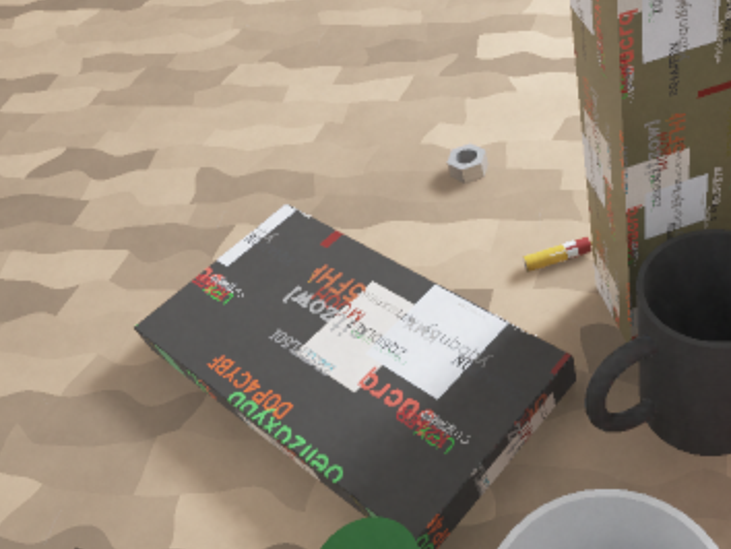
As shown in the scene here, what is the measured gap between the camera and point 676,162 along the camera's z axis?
324 mm

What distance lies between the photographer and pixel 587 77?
336mm

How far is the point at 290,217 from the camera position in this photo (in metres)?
0.544

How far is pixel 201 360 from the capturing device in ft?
1.561

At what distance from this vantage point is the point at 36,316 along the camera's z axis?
1.918ft

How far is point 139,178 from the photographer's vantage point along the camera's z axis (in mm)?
669

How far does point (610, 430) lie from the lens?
1.164 ft

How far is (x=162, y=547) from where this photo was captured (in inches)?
16.78

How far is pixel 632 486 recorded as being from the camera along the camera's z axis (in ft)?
1.196
